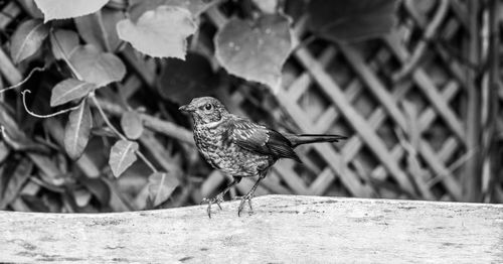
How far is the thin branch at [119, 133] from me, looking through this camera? 0.988 m
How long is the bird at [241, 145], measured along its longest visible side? 0.144 m
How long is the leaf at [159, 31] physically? 0.071 m
